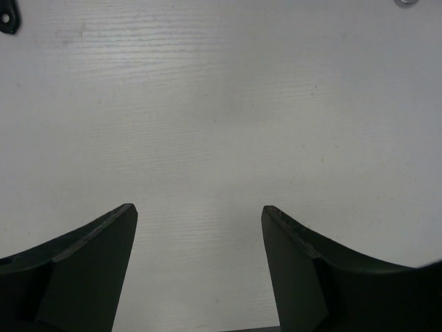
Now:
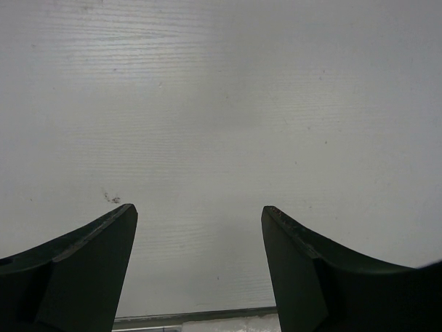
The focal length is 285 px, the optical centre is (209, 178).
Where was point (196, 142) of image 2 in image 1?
[188, 169]
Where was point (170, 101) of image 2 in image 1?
[159, 130]
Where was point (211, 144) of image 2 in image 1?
[204, 170]
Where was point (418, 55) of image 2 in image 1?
[421, 64]
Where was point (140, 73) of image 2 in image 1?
[128, 104]
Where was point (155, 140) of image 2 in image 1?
[147, 169]
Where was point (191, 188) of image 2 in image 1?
[186, 215]
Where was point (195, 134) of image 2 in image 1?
[187, 161]
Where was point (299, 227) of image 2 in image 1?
on the gripper
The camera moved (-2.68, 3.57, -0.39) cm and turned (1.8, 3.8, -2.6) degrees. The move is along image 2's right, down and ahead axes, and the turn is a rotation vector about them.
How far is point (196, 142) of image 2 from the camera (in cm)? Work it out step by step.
In image 1: (188, 169)
Lens distortion: small
Corrected for the turn = (188, 169) rotated by (-1.8, -3.8, 2.6) degrees = (169, 177)
Shift in y = 177 - 142 = 35 px
Pixels from centre = 177 - 178 = -1 px
Depth = (focal length * move down - pixels from centre * move ahead) / shift = (285 * 3.57 - (-1) * (-0.39)) / 35 = (1017.45 - 0.39) / 35 = 1017.06 / 35 = 29.1 cm
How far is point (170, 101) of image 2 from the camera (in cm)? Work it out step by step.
In image 1: (159, 130)
Lens distortion: small
Corrected for the turn = (159, 130) rotated by (-1.8, -3.8, 2.6) degrees = (142, 136)
Shift in y = 136 - 101 = 35 px
Pixels from centre = 136 - 178 = -42 px
Depth = (focal length * move down - pixels from centre * move ahead) / shift = (285 * 3.57 - (-42) * (-0.39)) / 35 = (1017.45 - 16.38) / 35 = 1001.07 / 35 = 28.6 cm
